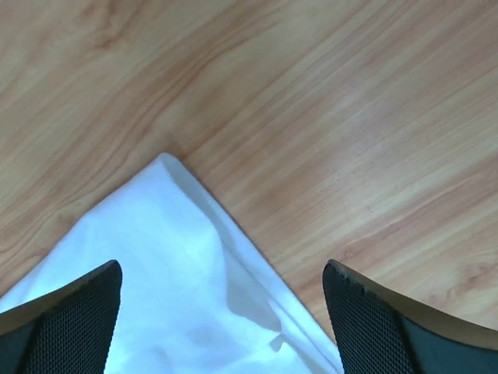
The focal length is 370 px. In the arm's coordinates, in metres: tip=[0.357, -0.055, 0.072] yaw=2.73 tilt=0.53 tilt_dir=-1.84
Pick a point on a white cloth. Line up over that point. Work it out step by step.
White cloth: pixel (222, 365)
Where the gripper would land: (231, 229)
Error right in the image ~ -0.006 m
Error up in the image ~ -0.092 m
Image right, in the arm's axes = (cos(yaw), sin(yaw)) = (cos(2.73), sin(2.73)) = (-0.916, 0.400)
Image up, in the arm's axes = (-sin(yaw), cos(yaw)) = (-0.400, -0.916)
Move = error right * image right + error up * image up = -0.006 * (-0.916, 0.400) + (-0.092) * (-0.400, -0.916) = (0.042, 0.082) m
New position = tip + move = (0.357, -0.055) + (0.042, 0.082) = (0.399, 0.027) m
Distance to move = sqrt(0.042**2 + 0.082**2) = 0.092 m
Lined up to begin with (within 0.02 m)? 0.092 >= 0.02, so no
